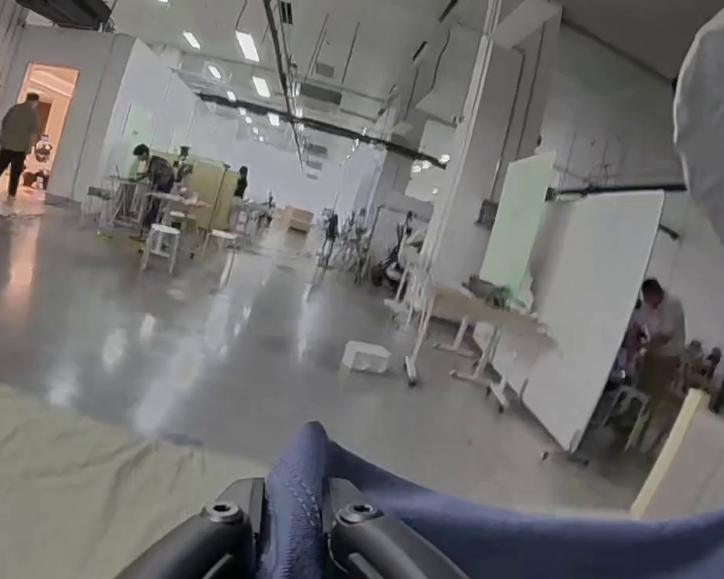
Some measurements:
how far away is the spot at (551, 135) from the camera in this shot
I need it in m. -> The spot at (551, 135) sits about 6.602 m away.
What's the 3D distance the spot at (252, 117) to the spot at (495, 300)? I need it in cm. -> 545.6 cm
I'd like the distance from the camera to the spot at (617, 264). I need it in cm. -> That's 273.5 cm.
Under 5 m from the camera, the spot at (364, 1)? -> No.
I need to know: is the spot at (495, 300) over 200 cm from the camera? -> Yes.
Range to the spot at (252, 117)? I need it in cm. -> Approximately 712.3 cm.
